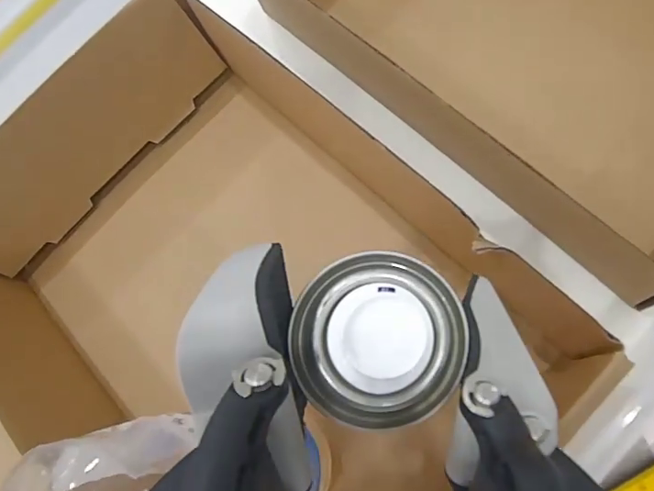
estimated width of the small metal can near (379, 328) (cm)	4.5
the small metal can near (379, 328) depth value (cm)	11.1
